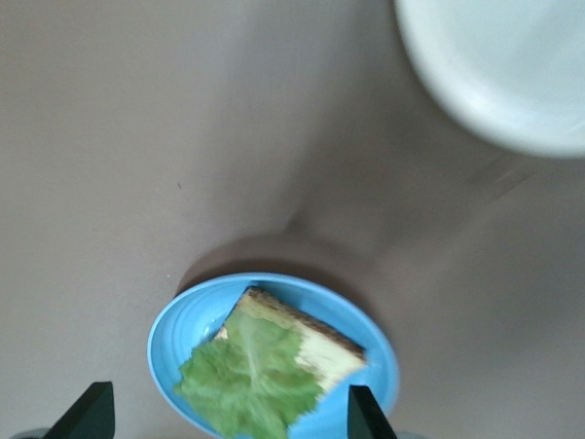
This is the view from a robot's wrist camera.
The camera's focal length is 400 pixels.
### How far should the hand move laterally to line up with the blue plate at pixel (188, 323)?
4.4 cm left.

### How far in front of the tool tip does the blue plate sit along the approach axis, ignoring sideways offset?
Around 14.6 cm.

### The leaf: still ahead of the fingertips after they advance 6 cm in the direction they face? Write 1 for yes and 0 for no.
1

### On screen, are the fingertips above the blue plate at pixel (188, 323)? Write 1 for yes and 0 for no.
0.

